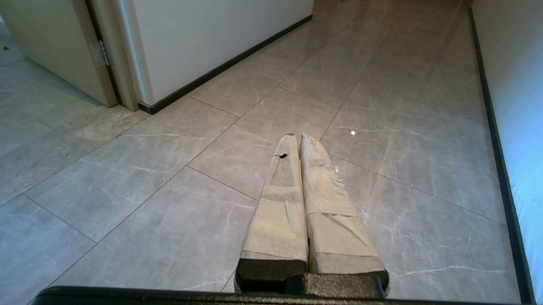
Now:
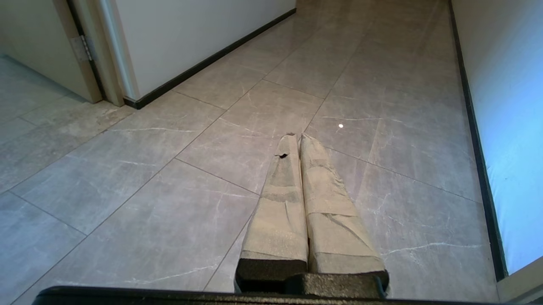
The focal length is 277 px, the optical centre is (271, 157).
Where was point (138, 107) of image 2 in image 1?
[152, 113]
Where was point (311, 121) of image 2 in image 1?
[325, 131]
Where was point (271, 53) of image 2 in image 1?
[286, 60]
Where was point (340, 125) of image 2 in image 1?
[355, 136]
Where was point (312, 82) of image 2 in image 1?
[328, 91]
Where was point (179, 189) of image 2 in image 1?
[190, 198]
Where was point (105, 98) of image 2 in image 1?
[120, 102]
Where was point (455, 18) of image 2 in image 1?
[476, 26]
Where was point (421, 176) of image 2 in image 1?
[440, 193]
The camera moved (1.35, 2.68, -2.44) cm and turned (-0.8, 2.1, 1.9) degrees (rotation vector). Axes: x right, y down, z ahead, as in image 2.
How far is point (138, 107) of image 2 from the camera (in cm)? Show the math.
Same point in image 1: (152, 113)
Lens distortion: small
Corrected for the turn = (152, 113) rotated by (0.8, -2.1, -1.9) degrees = (138, 112)
Parallax in y = 112 - 107 = 5 px, too small to triangulate
Estimated depth ~ 132.3 cm
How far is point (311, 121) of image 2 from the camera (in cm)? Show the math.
Same point in image 1: (325, 131)
Lens distortion: small
Corrected for the turn = (325, 131) rotated by (0.8, -2.1, -1.9) degrees = (314, 126)
Parallax in y = 126 - 121 = 5 px, too small to triangulate
Estimated depth ~ 141.1 cm
